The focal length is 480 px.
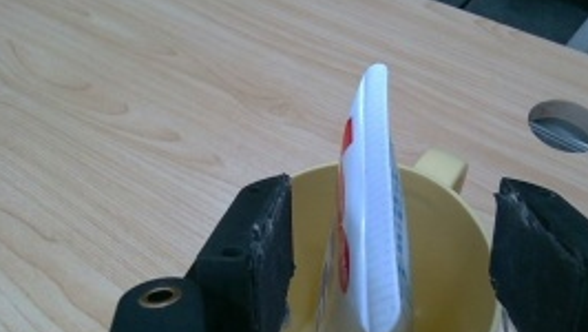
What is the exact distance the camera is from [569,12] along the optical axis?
4.787 feet

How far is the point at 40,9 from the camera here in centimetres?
44.2

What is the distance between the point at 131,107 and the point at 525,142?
0.266 metres

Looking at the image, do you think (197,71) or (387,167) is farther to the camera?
(197,71)

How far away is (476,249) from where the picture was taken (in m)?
0.145

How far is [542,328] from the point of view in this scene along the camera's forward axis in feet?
0.253

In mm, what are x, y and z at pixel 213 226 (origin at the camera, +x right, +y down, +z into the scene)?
(-44, 35, 278)

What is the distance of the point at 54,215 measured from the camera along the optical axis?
0.968 ft

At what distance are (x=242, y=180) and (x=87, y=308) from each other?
0.107m

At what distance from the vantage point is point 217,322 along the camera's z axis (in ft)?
0.246

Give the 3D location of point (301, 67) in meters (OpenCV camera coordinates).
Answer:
(0.007, -0.072, 0.363)

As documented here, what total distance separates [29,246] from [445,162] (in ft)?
0.766

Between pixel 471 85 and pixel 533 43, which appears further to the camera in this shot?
pixel 533 43

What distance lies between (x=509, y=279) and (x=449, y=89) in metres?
0.265

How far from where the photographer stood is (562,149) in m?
0.293

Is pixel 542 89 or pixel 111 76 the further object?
pixel 111 76

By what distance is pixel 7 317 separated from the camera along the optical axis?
0.255 m
